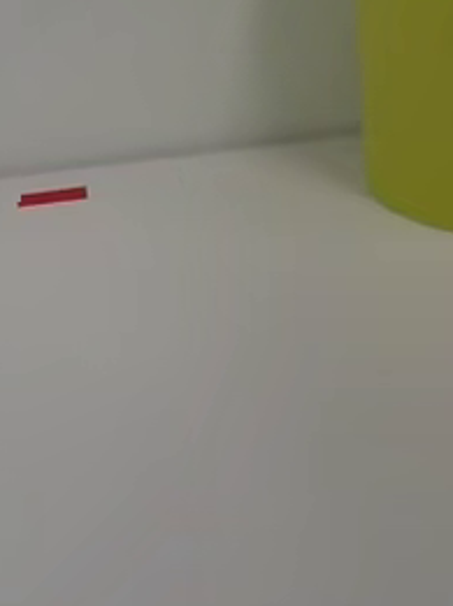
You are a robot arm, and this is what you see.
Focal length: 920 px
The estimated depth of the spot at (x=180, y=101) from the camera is 25 inches.
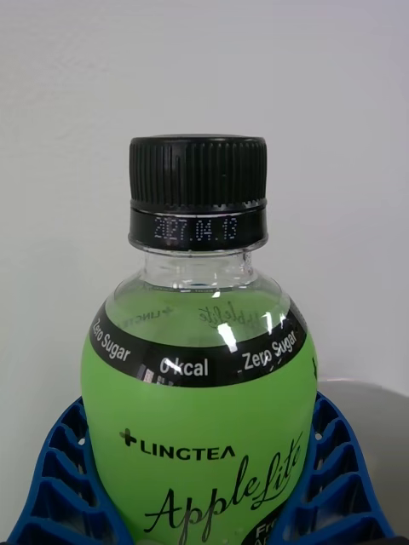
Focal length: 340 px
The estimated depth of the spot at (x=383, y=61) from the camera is 12 inches.
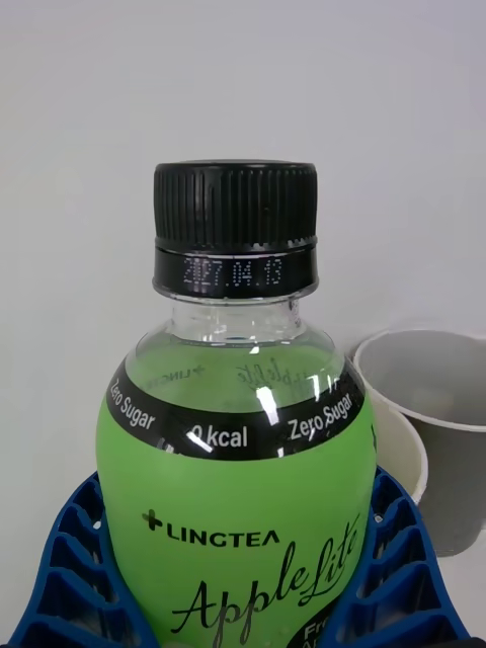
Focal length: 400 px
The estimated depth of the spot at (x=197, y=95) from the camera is 12 inches.
